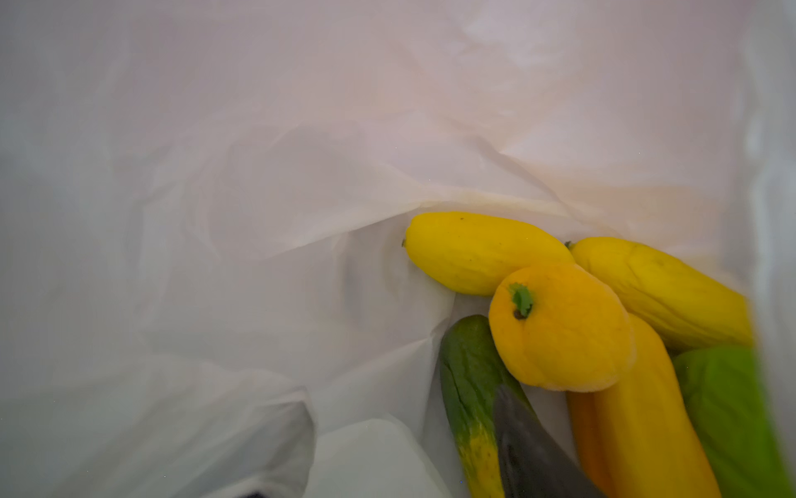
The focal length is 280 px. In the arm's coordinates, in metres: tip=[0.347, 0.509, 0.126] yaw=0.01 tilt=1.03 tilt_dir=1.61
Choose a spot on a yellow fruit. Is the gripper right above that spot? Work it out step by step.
Yellow fruit: pixel (468, 250)
Going straight down, the gripper lands at: (406, 416)
Error right in the picture ~ 0.045 m
Error up in the picture ~ 0.088 m
Picture right, in the arm's axes = (cos(yaw), sin(yaw)) = (cos(0.01), sin(0.01)) = (1.000, 0.010)
Picture up, in the arm's axes = (-sin(yaw), cos(yaw)) = (-0.010, 1.000)
Move = error right * picture right + error up * picture up = 0.045 * (1.000, 0.010) + 0.088 * (-0.010, 1.000) = (0.044, 0.088) m
Goal = tip + move = (0.347, 0.509) + (0.044, 0.088) = (0.391, 0.597) m
Length of the move = sqrt(0.044**2 + 0.088**2) = 0.098 m
Lined up (within 0.02 m)? 0.098 >= 0.02, so no
